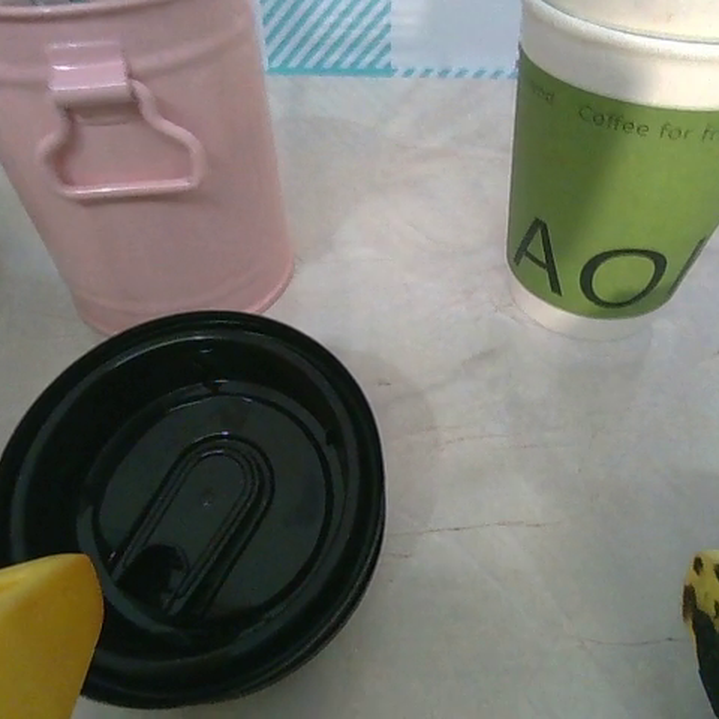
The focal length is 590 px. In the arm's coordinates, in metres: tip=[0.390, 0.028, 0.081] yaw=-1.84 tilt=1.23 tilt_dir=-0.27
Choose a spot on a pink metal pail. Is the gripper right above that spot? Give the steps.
Pink metal pail: pixel (150, 165)
Going straight down, the gripper lands at: (388, 703)
Error right in the image ≈ -0.068 m
Error up in the image ≈ 0.119 m
Image right, in the arm's axes = (cos(yaw), sin(yaw)) = (cos(-1.84), sin(-1.84)) = (-0.266, -0.964)
Image up, in the arm's axes = (-sin(yaw), cos(yaw)) = (0.964, -0.266)
Move = error right × image right + error up × image up = -0.068 × (-0.266, -0.964) + 0.119 × (0.964, -0.266) = (0.133, 0.034) m
Target = tip + move = (0.390, 0.028) + (0.133, 0.034) = (0.523, 0.062) m
Length of the move = √(0.133² + 0.034²) = 0.137 m
Lined up (within 0.02 m)? 0.137 ≥ 0.02, so no
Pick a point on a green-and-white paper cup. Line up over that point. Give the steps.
Green-and-white paper cup: pixel (644, 165)
Going straight down, the gripper lands at: (388, 703)
Error right in the image ≈ 0.071 m
Error up in the image ≈ 0.112 m
Image right, in the arm's axes = (cos(yaw), sin(yaw)) = (cos(-1.84), sin(-1.84)) = (-0.266, -0.964)
Image up, in the arm's axes = (-sin(yaw), cos(yaw)) = (0.964, -0.266)
Move = error right × image right + error up × image up = 0.071 × (-0.266, -0.964) + 0.112 × (0.964, -0.266) = (0.089, -0.098) m
Target = tip + move = (0.390, 0.028) + (0.089, -0.098) = (0.479, -0.070) m
Length of the move = √(0.089² + (-0.098)²) = 0.132 m
Already lined up (within 0.02 m)? 0.132 ≥ 0.02, so no
